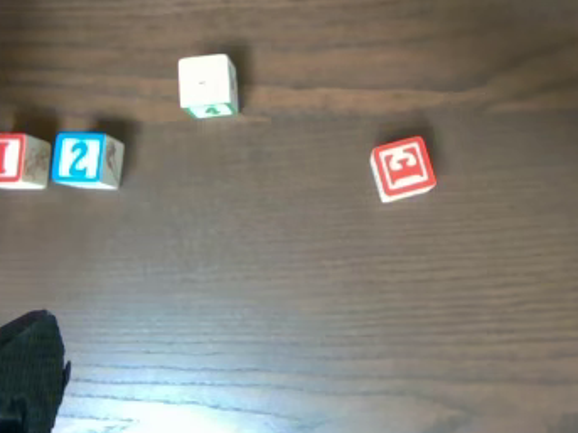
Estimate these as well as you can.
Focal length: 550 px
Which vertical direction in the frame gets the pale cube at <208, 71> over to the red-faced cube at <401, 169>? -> down
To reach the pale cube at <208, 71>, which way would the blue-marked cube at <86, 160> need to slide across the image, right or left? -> right
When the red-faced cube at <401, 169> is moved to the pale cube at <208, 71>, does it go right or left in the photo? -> left
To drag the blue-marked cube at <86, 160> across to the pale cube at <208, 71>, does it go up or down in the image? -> up
